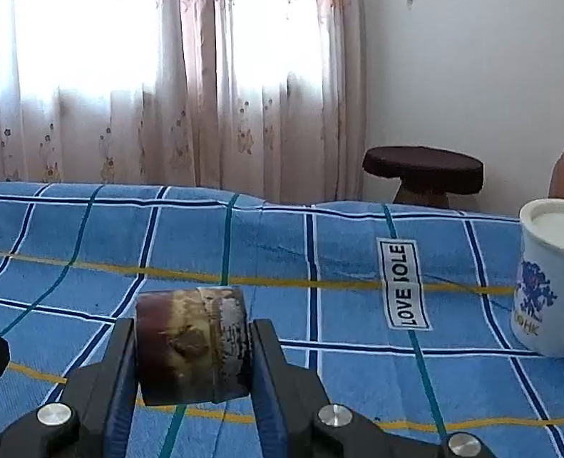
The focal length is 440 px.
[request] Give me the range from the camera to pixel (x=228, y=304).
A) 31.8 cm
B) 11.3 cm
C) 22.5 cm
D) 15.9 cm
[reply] B
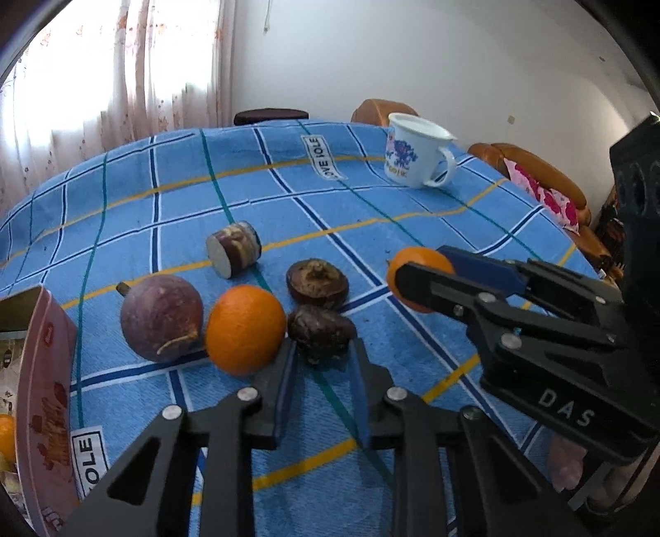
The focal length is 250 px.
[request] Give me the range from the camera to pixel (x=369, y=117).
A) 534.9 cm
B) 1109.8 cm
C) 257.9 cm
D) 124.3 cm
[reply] D
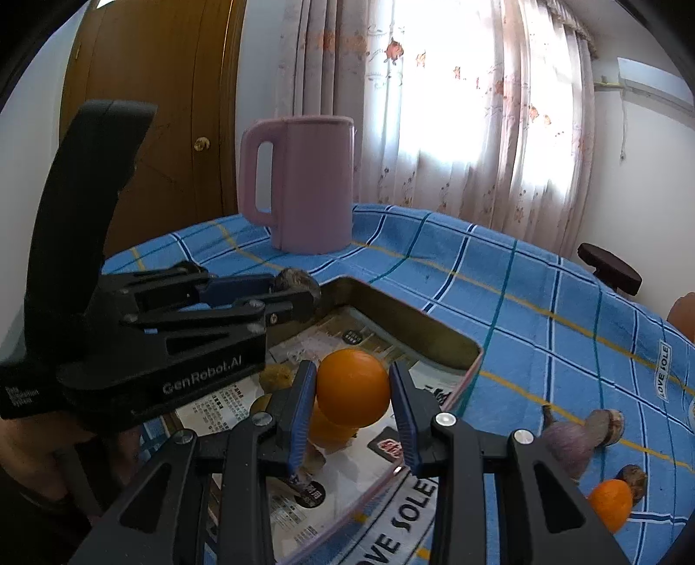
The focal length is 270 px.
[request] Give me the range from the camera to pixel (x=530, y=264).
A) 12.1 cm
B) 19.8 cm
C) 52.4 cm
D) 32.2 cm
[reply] D
